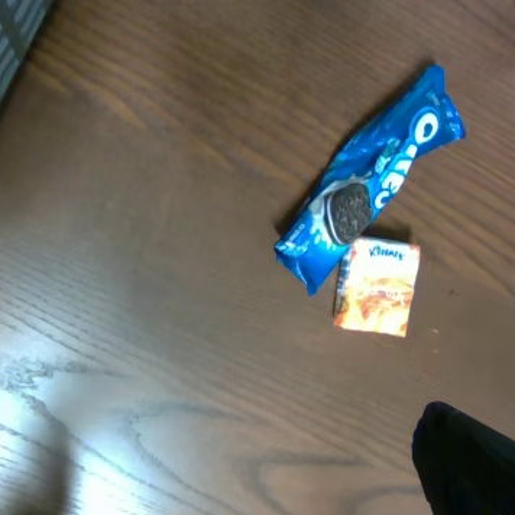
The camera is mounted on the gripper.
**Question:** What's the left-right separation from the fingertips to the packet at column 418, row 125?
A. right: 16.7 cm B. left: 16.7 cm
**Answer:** A.

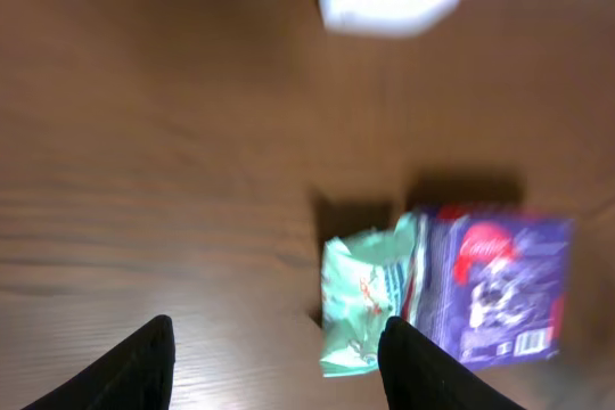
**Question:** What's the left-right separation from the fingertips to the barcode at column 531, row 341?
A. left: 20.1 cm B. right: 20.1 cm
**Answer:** B.

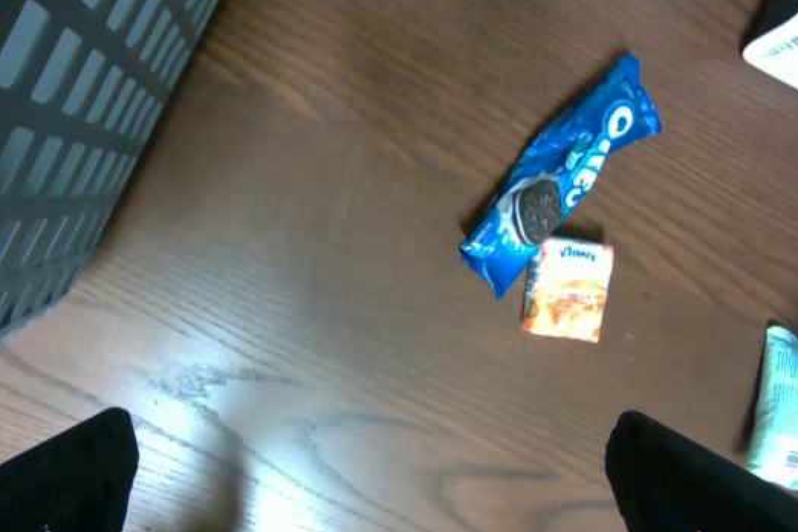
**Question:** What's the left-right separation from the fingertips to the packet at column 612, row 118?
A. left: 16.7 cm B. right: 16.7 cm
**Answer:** B.

